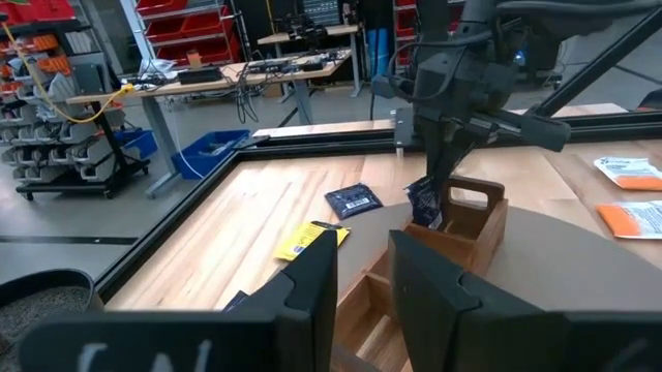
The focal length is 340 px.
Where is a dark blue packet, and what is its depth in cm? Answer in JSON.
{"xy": [353, 200], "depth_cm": 46.4}
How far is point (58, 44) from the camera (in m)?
2.165
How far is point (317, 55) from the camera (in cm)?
210.1
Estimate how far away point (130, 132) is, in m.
3.093
